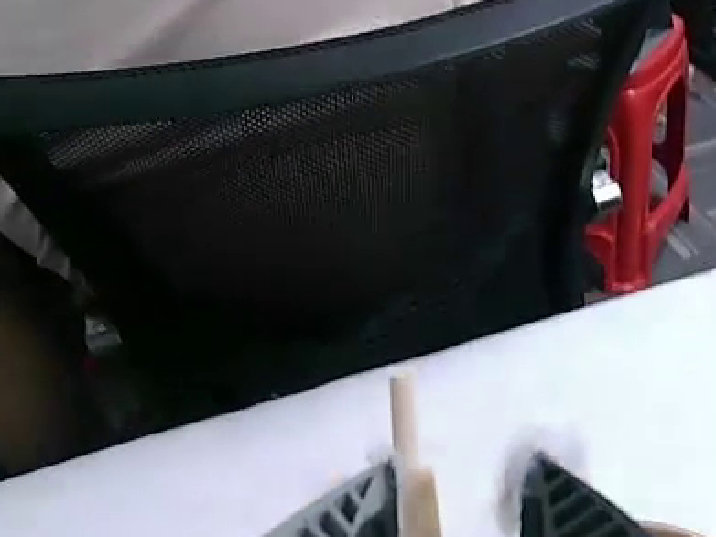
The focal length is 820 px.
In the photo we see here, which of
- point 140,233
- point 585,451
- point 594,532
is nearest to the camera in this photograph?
point 594,532

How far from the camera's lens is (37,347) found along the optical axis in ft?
5.196

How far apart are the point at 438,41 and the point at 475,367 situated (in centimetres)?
19.8

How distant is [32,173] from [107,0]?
118 millimetres

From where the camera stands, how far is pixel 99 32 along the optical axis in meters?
0.554

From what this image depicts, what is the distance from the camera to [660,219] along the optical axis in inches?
63.06

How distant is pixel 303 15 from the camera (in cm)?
56.0

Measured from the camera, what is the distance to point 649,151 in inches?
58.54

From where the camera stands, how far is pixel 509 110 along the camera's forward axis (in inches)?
24.77

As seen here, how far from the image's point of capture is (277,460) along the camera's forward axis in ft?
1.487

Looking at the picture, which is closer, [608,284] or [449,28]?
[449,28]

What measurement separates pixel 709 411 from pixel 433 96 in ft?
0.941

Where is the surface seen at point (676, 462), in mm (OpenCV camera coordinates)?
(165, 101, 410)

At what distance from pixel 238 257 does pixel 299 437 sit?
217 mm

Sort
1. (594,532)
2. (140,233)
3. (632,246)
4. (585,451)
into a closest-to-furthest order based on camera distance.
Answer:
1. (594,532)
2. (585,451)
3. (140,233)
4. (632,246)

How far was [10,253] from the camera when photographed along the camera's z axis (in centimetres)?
161.6

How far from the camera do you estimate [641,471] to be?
1.346 feet

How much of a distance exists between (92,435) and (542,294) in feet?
3.516

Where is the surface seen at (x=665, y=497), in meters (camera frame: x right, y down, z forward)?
(0.154, 0.115, 0.397)

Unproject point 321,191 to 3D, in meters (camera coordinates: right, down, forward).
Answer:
(-0.026, -0.056, 0.618)

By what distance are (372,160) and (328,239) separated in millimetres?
80

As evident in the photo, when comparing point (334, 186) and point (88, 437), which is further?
point (88, 437)

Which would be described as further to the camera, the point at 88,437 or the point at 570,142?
the point at 88,437
